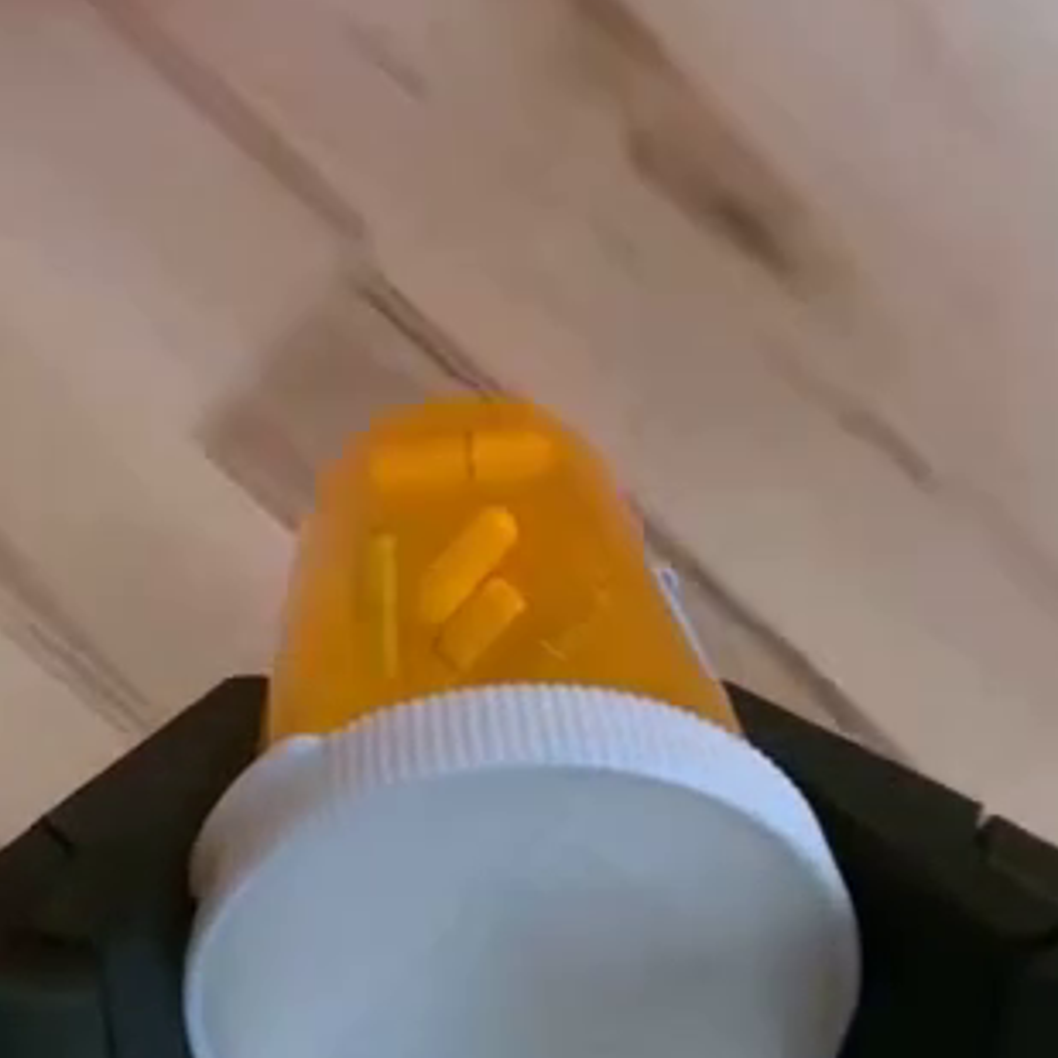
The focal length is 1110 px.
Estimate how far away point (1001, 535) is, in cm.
16.4
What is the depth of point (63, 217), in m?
0.163
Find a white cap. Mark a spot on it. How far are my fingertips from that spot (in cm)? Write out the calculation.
Where the fingertips would meet: pixel (499, 717), depth ≈ 10.9 cm
White cap: pixel (525, 953), depth ≈ 6.9 cm
Ahead = object depth - fingertip depth = 6.9 - 10.9 = -4.0 cm
Right of the fingertips ≈ -0.2 cm
Down from the fingertips ≈ 0.8 cm
Distance = sqrt(ahead^2 + right^2 + down^2) = sqrt((-4.0)^2 + (-0.2)^2 + 0.8^2) = 4.1 cm
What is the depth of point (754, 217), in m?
0.152
